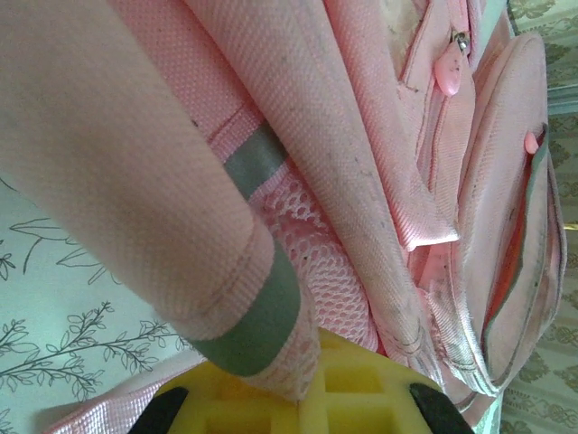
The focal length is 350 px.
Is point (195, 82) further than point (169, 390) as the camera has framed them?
Yes

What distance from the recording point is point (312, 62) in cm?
8.6

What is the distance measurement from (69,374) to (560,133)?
2.976ft

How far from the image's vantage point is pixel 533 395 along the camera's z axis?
0.661m

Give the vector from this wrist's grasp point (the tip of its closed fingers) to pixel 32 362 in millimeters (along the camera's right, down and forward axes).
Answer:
(-87, 13, 20)

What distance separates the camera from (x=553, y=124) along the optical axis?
2.419ft

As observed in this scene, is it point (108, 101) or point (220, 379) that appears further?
point (220, 379)

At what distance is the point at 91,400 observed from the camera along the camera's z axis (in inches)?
5.03

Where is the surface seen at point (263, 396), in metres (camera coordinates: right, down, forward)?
(-0.005, 0.031, 0.060)

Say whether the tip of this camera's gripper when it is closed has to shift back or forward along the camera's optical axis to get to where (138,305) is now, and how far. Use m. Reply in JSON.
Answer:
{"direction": "forward", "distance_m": 0.045}

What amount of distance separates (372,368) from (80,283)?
0.105 meters

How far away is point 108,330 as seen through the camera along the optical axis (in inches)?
5.16

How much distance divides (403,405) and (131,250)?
4.9cm

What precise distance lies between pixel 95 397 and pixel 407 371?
0.119 metres

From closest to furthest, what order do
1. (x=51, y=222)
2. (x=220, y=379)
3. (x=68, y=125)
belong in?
1. (x=68, y=125)
2. (x=220, y=379)
3. (x=51, y=222)

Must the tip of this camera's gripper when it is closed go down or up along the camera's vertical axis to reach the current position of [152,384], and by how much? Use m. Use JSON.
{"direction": "down", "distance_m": 0.035}

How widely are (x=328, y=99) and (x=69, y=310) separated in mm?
111

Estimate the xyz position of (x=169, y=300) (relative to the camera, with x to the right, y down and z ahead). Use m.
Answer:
(-0.018, 0.012, 0.052)

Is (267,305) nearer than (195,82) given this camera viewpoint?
Yes

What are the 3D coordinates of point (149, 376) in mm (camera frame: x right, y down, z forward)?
(-59, 65, 144)

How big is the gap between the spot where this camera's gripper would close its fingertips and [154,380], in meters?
0.085

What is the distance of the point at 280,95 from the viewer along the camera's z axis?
0.087m

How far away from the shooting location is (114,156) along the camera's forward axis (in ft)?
0.153

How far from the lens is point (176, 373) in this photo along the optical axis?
15.3 centimetres

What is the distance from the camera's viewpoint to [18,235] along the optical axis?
110mm

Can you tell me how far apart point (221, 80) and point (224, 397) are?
7.2 centimetres

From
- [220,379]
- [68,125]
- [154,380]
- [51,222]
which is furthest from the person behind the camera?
[154,380]
